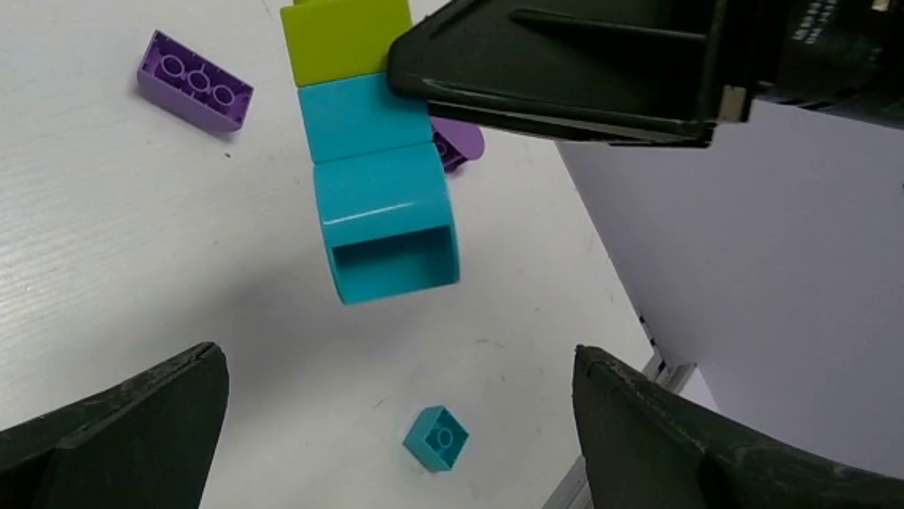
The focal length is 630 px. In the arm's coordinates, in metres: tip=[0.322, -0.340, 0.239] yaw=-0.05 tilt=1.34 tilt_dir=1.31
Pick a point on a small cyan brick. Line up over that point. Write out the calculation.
Small cyan brick: pixel (438, 438)
Where the gripper would land: (107, 448)
Offset right in the image: about 0.203 m
Offset up in the image: about 0.024 m
Image right, in the arm's axes = (cos(yaw), sin(yaw)) = (cos(-0.05), sin(-0.05)) = (0.999, -0.050)
Image up, in the arm's axes = (-sin(yaw), cos(yaw)) = (0.050, 0.999)
Move = offset right * image right + offset up * image up = 0.203 * (0.999, -0.050) + 0.024 * (0.050, 0.999) = (0.204, 0.014) m
Target = tip + move = (0.322, -0.340) + (0.204, 0.014) = (0.526, -0.326) m
Length of the move = sqrt(0.204^2 + 0.014^2) = 0.204 m
Lined up before moving (within 0.02 m)? 0.204 >= 0.02, so no
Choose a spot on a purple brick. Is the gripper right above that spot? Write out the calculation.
Purple brick: pixel (194, 80)
Where the gripper would land: (107, 448)
Offset right in the image: about 0.003 m
Offset up in the image: about 0.211 m
Image right, in the arm's axes = (cos(yaw), sin(yaw)) = (cos(-0.05), sin(-0.05)) = (0.999, -0.050)
Image up, in the arm's axes = (-sin(yaw), cos(yaw)) = (0.050, 0.999)
Move = offset right * image right + offset up * image up = 0.003 * (0.999, -0.050) + 0.211 * (0.050, 0.999) = (0.014, 0.211) m
Target = tip + move = (0.322, -0.340) + (0.014, 0.211) = (0.336, -0.129) m
Length of the move = sqrt(0.014^2 + 0.211^2) = 0.211 m
Lined up (within 0.02 m)? 0.211 >= 0.02, so no
